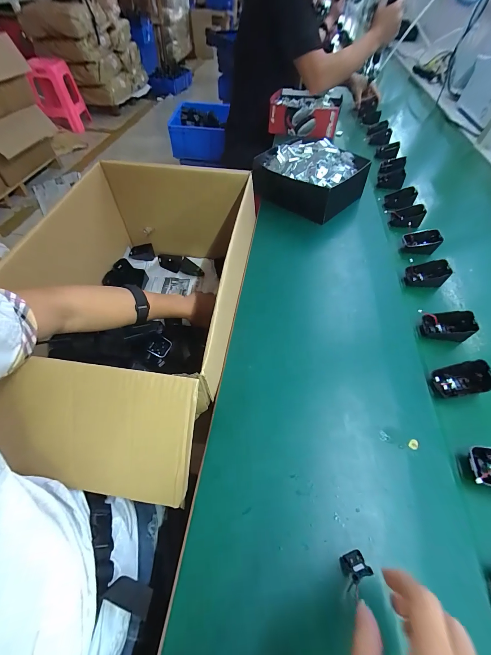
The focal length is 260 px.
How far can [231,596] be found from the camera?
0.911ft

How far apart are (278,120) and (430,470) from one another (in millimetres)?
1112

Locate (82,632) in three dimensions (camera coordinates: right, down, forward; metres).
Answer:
(-0.164, 0.306, 0.264)

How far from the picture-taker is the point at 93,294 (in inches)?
15.82

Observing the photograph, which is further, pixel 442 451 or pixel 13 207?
pixel 13 207

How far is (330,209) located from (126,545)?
2.341ft

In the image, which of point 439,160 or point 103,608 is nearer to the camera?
point 103,608

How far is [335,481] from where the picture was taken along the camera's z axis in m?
0.312

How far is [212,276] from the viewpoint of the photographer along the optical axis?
779 mm

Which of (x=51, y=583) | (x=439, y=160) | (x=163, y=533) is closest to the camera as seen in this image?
(x=51, y=583)

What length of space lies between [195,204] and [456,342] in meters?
0.634

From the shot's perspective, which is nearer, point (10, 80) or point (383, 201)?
point (383, 201)

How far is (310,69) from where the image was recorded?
850 mm

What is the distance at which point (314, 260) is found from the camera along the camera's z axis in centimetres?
55.2

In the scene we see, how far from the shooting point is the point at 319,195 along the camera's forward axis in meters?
0.580

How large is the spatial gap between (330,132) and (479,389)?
95.3cm

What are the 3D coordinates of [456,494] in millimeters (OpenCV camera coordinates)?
(254, 201, 317)

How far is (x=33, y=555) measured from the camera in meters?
0.263

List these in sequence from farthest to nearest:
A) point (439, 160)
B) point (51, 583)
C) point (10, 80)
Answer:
point (10, 80) > point (439, 160) > point (51, 583)

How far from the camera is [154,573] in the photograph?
34.8cm

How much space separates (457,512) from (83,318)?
0.549 meters

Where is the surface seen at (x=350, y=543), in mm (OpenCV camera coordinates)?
(110, 228, 277)

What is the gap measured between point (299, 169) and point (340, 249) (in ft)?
0.746
